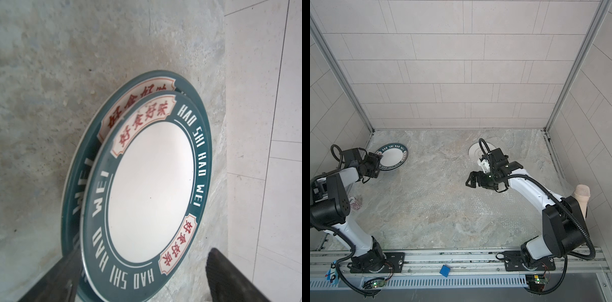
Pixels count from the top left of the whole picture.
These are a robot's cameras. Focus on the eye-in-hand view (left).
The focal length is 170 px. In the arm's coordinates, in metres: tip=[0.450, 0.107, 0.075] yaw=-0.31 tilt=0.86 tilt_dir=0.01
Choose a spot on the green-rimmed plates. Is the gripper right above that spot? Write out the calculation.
Green-rimmed plates: pixel (152, 193)
Where the gripper would land: (107, 221)
Error right in the picture ≈ 0.053 m
Error up in the picture ≈ 0.000 m
Picture right, in the arm's axes = (cos(yaw), sin(yaw)) = (cos(-0.31), sin(-0.31)) = (0.952, -0.305)
Picture up, in the arm's axes = (-sin(yaw), cos(yaw)) = (0.305, 0.952)
Move = error right × picture right + error up × picture up = 0.053 × (0.952, -0.305) + 0.000 × (0.305, 0.952) = (0.050, -0.016) m
New position = tip + move = (0.450, 0.107) + (0.050, -0.016) = (0.500, 0.091) m
Distance to move = √(0.050² + (-0.016)²) = 0.052 m
Lined up (within 0.02 m)? 0.052 ≥ 0.02, so no
